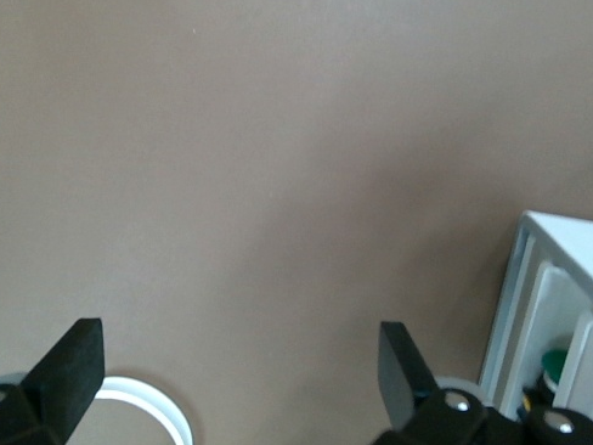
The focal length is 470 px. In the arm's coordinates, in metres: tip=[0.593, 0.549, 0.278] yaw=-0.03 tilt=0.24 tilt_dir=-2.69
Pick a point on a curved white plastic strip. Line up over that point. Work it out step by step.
Curved white plastic strip: at (129, 390)
Spot straight below the gripper: (326, 158)
Offset right in the image ~ -0.219 m
Offset up in the image ~ -0.274 m
Image right, in the arm's axes = (cos(yaw), sin(yaw)) = (cos(-0.03), sin(-0.03)) = (1.000, -0.030)
Image up, in the arm's axes = (-sin(yaw), cos(yaw)) = (0.030, 1.000)
Move = offset right * image right + offset up * image up = -0.219 * (1.000, -0.030) + (-0.274) * (0.030, 1.000) = (-0.227, -0.267) m
New position = tip + move = (0.593, 0.549) + (-0.227, -0.267) = (0.366, 0.282) m
Length of the move = sqrt((-0.227)**2 + (-0.267)**2) = 0.350 m
Lined up before the move (within 0.02 m)? 0.350 >= 0.02, so no
